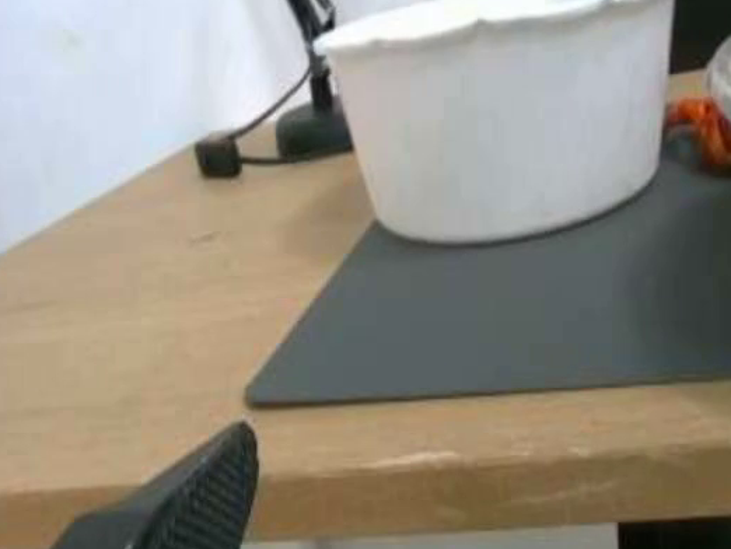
Which has the larger distance to the camera, the spot at (289, 214) or the spot at (699, 233)?

The spot at (289, 214).

what depth is the spot at (716, 489) at
Report lengths in inches. Round it.

8 inches.

Tell me which of the spot at (542, 59) and the spot at (144, 242) is more distant from the lens.

The spot at (144, 242).

is the spot at (73, 77) nearer to camera compared to the spot at (602, 352)

No.

how far between the spot at (699, 233) and the spot at (542, 59)
Report lengths in inches. Round it.

4 inches.

